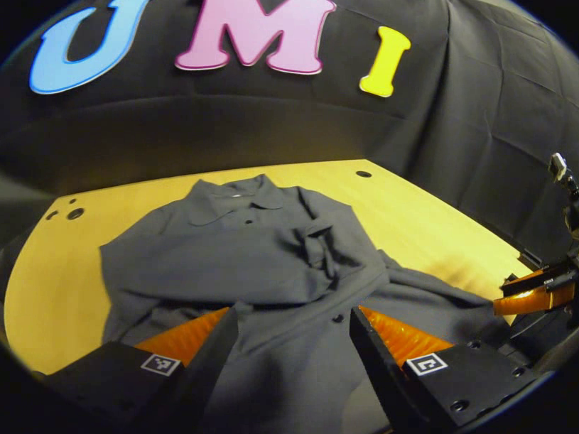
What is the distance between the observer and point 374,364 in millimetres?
78

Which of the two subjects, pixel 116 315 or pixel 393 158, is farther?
pixel 393 158

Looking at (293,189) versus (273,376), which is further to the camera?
(293,189)

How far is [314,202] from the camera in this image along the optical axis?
1.581ft

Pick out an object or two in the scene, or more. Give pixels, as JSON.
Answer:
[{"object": "grey shirt", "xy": [258, 263]}, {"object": "wooden table", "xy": [52, 285]}]

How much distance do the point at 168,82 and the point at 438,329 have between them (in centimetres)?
69.7

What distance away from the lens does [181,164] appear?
562 mm

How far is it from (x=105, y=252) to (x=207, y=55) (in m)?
0.481

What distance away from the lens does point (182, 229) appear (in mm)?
395

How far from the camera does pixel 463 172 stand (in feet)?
2.138

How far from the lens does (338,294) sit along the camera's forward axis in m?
0.234

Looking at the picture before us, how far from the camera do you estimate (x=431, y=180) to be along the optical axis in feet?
2.367

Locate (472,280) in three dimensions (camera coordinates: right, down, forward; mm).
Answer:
(345, 141, 311)

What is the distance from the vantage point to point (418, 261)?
14.36 inches

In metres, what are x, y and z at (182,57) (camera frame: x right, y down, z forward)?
(-0.231, -0.384, 0.329)

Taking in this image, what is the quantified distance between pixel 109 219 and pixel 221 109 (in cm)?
39.5

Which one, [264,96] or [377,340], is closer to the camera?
[377,340]

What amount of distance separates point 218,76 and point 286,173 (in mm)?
360
